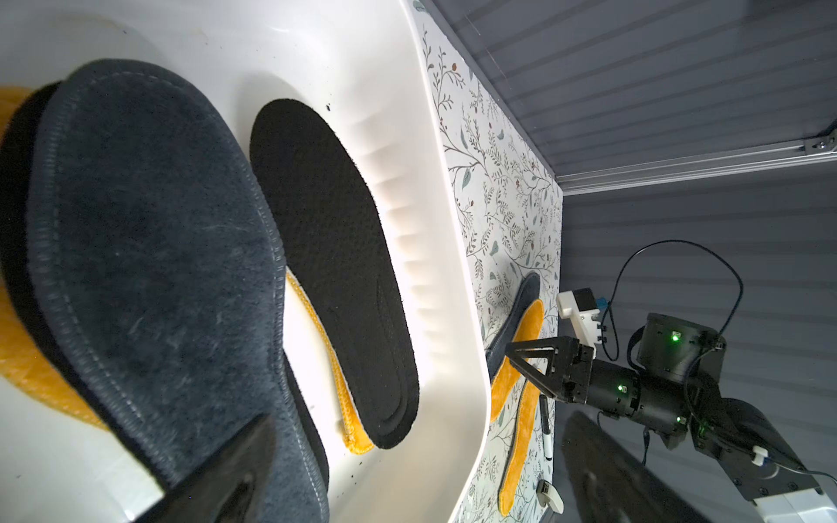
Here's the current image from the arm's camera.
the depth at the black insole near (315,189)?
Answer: Roughly 182 millimeters
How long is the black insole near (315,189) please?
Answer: Roughly 234 millimeters
